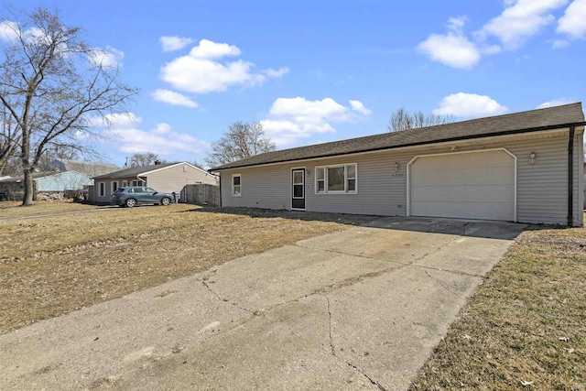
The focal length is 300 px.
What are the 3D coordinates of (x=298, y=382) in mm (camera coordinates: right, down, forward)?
(43, 1335, 2152)

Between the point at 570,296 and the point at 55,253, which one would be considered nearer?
the point at 570,296

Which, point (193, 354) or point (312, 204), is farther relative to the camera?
point (312, 204)

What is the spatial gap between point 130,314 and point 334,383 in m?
2.53

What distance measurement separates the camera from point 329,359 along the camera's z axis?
2410mm

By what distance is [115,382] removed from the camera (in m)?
2.24

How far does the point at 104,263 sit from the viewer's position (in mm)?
5785

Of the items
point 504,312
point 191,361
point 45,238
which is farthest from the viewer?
point 45,238

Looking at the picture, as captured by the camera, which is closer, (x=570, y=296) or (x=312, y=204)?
(x=570, y=296)

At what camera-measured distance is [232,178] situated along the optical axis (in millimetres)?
18891

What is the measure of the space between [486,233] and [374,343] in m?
5.86

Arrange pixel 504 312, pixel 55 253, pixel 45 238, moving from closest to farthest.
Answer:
pixel 504 312, pixel 55 253, pixel 45 238

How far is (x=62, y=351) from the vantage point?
8.90 ft

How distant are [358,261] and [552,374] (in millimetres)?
3183

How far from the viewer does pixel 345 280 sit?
4.25 meters

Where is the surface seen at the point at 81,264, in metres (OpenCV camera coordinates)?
(-4.05, 1.32, 5.78)

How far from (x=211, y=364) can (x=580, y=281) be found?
4462mm

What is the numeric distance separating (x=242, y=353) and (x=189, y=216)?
37.4ft

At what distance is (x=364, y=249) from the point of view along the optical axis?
19.8 ft

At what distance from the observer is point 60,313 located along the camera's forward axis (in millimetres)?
3547

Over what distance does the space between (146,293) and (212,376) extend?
2.34m

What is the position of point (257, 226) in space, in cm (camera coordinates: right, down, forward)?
(-113, 100, 969)

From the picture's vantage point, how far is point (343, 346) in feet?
8.50
